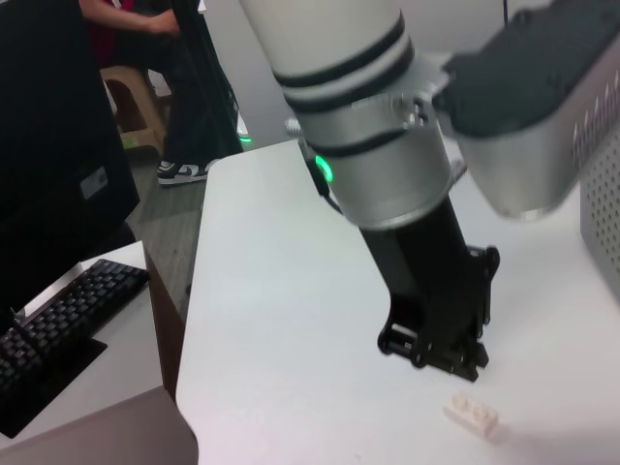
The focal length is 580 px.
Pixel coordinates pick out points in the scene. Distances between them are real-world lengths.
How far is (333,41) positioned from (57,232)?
2.205 feet

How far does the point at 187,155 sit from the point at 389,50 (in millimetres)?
2162

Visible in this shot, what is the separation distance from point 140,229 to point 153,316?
127.9cm

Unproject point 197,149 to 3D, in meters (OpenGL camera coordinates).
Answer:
(-0.465, 0.340, -2.310)

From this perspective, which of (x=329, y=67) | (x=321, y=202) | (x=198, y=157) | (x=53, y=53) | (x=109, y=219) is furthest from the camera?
(x=198, y=157)

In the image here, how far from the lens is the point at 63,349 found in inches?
32.14

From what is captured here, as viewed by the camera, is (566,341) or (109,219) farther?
(109,219)

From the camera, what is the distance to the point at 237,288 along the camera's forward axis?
21.25 inches

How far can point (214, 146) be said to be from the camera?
2.31 metres

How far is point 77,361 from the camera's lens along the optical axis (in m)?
0.81

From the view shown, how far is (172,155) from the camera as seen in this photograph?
231.2cm

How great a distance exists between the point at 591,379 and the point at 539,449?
6.4 centimetres

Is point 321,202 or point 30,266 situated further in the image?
point 30,266

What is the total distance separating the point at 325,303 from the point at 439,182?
23.9 centimetres

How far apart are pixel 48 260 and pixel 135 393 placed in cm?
21.6

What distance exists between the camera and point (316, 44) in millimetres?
227

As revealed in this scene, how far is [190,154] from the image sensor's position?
7.601 ft

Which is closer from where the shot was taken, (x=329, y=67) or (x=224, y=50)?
(x=329, y=67)

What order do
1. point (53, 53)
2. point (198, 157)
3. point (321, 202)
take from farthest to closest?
point (198, 157) → point (53, 53) → point (321, 202)

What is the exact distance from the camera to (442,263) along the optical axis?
1.002 ft

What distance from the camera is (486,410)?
0.38 m

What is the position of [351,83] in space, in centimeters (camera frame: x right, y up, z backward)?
(1.4, 6.1, -23.5)

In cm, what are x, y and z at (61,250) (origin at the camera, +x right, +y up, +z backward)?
(-34.7, -1.9, -80.9)
